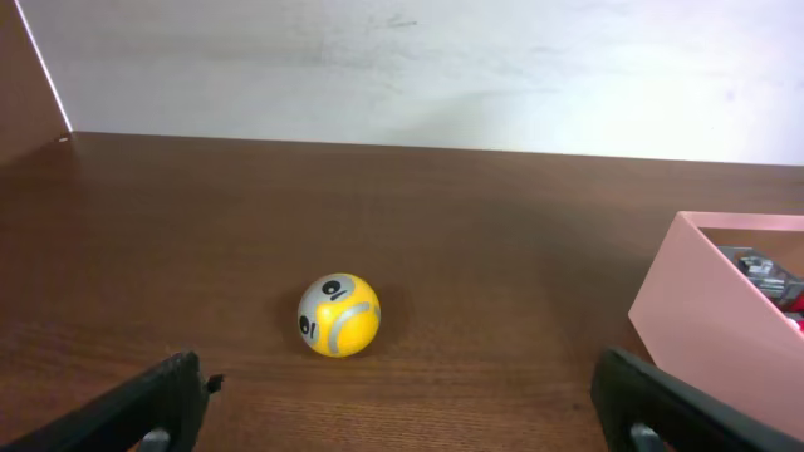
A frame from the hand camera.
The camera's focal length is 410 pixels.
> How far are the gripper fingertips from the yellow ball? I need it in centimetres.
It's 18.5 cm.
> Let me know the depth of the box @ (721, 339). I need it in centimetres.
Approximately 20.8 cm.
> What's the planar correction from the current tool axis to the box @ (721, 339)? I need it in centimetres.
You'd move 16.4 cm right and 7.2 cm down.
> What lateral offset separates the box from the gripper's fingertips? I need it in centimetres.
About 16.4 cm right, I think.
